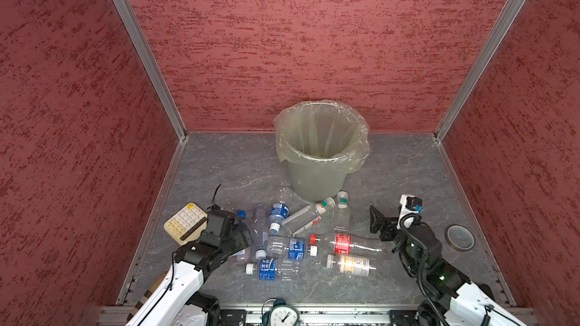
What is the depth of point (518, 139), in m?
0.83
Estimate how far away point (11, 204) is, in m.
0.53
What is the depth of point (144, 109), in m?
0.98
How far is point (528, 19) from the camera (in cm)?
79.4
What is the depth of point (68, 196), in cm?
66.2
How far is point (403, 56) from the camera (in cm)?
96.9
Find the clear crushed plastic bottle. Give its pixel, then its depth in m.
(260, 215), 0.945 m
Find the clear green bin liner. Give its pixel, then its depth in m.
(336, 133), 0.973 m
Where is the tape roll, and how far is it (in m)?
(459, 235), 0.936 m
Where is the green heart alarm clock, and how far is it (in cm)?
(282, 319), 73.1 cm
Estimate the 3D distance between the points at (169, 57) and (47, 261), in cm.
71.8
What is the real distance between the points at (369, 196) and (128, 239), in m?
0.86
